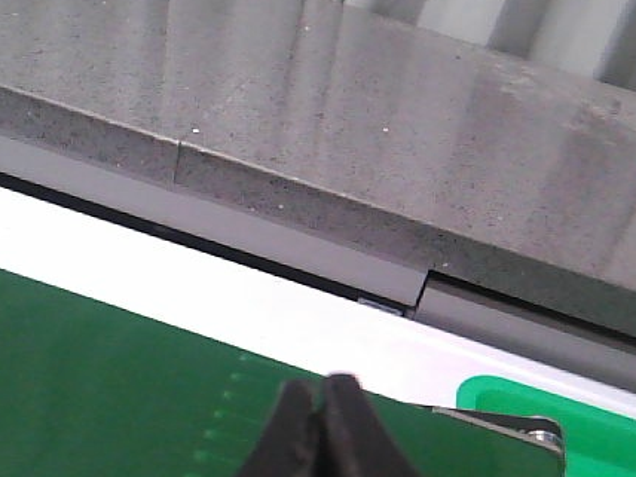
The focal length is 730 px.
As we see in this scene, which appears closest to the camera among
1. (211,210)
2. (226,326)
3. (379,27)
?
(226,326)

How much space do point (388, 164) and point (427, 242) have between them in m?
0.099

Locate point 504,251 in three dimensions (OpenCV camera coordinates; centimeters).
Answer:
(14.2, 1.0, 55.4)

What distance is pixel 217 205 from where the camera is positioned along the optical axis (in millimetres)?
599

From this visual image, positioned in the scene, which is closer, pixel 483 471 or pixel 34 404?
pixel 34 404

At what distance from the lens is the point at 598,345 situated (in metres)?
0.582

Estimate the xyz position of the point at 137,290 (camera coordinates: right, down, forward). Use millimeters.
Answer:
(-139, 40, 563)

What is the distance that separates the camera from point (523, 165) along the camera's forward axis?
70.3 centimetres

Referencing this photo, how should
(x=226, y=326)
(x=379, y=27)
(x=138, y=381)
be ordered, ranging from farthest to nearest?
(x=379, y=27), (x=226, y=326), (x=138, y=381)

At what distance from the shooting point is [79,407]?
14.50 inches

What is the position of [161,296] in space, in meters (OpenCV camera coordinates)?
(-0.121, 0.045, 0.564)

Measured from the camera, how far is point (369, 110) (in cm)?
72.8

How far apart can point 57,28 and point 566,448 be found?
594 mm

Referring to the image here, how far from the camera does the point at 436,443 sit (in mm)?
402

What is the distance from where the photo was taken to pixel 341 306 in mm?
600

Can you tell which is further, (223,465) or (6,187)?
(6,187)

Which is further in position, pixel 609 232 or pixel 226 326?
pixel 609 232

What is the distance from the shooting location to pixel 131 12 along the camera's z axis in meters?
0.810

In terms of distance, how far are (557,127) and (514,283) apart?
12.86 inches

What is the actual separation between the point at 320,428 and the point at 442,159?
0.591m

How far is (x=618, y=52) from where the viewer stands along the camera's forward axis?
1031 millimetres

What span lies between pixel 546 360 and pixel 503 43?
60.3 cm

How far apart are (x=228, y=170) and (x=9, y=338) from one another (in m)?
0.231
